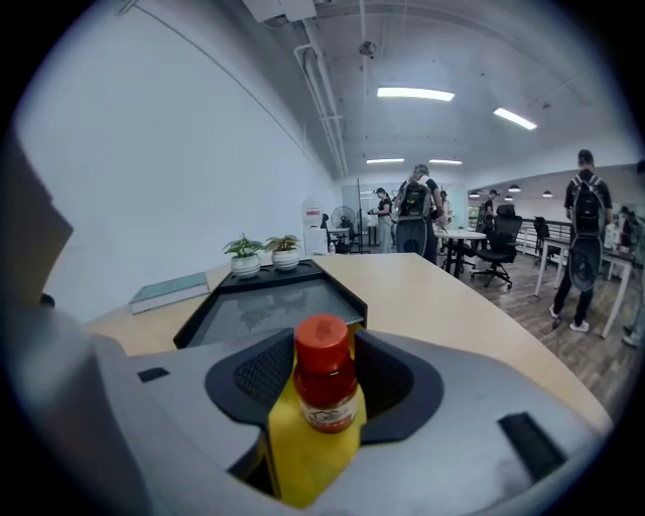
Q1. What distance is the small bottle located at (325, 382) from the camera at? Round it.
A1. 0.09 meters

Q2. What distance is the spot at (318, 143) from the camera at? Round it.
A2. 3.58 meters

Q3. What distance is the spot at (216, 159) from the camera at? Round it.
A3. 0.73 meters

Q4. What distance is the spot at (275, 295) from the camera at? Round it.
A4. 0.24 meters

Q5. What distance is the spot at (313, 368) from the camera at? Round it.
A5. 0.09 meters

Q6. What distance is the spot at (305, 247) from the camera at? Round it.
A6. 2.31 meters

